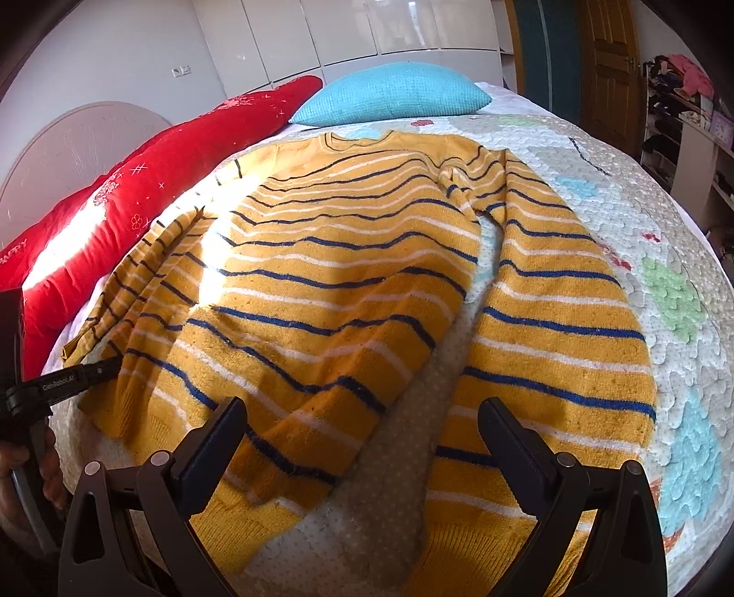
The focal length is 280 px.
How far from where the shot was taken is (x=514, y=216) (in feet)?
0.600

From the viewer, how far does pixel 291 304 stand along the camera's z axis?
0.635 feet

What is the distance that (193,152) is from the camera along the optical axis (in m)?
0.503

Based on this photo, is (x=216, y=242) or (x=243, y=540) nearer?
(x=243, y=540)

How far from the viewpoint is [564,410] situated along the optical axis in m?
0.105

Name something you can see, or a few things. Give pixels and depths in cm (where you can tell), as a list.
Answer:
- patterned quilted bedspread [665,322]
- long red pillow [138,202]: 41.3 cm
- mustard sweater [330,285]: 19.8 cm
- wooden door [610,69]
- turquoise cushion [390,94]: 44.4 cm

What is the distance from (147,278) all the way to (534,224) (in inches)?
17.31

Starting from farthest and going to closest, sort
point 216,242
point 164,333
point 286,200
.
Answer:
point 286,200 > point 216,242 > point 164,333

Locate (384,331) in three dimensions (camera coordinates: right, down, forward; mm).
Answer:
(10, 7, 132)

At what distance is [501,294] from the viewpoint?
0.155 meters

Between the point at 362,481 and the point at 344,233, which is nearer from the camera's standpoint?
the point at 362,481

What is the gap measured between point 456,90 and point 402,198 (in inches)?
16.33

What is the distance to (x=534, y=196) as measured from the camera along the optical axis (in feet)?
0.644

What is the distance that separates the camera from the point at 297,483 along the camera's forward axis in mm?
106

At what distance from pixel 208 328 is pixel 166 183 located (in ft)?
1.749

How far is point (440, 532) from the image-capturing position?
0.093 metres

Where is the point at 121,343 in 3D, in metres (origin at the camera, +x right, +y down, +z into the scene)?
(-0.256, 0.029, 0.218)

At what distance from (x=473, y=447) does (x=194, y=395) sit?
0.156 metres
